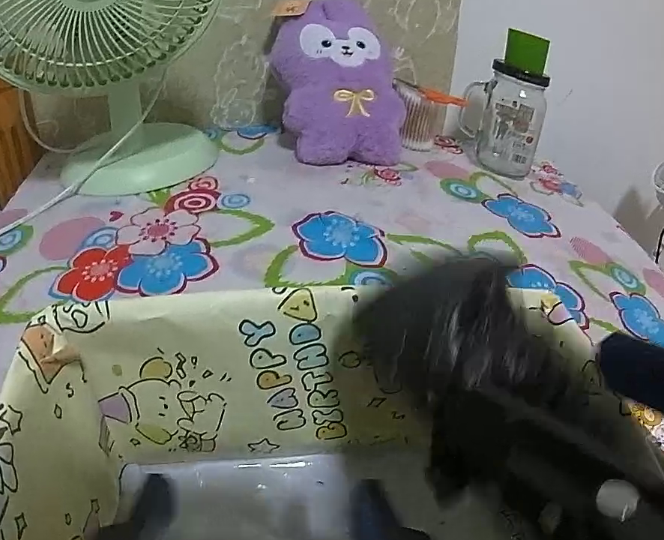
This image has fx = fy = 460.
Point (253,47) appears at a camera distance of 21.3 inches.
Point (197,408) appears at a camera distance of 6.4 inches.
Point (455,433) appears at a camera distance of 4.5 inches.
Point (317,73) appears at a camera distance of 18.7 inches.
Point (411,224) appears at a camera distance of 16.2 inches.
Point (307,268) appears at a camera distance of 13.3 inches.
